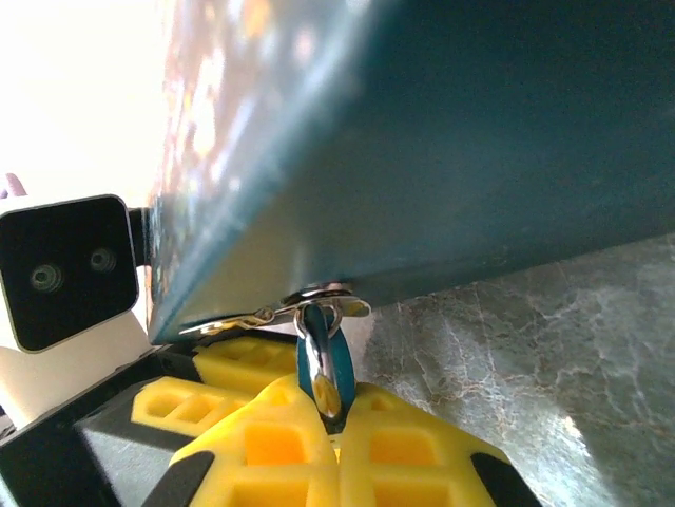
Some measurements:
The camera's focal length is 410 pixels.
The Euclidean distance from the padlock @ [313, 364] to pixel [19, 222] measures 3.8 inches.
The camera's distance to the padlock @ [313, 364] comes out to 3.2 inches.
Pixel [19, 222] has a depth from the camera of 4.5 inches.
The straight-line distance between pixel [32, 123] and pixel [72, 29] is 5.4 inches.
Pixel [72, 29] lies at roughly 21.6 inches from the camera.
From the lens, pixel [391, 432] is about 2.8 inches away.
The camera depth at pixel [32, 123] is 21.7 inches.
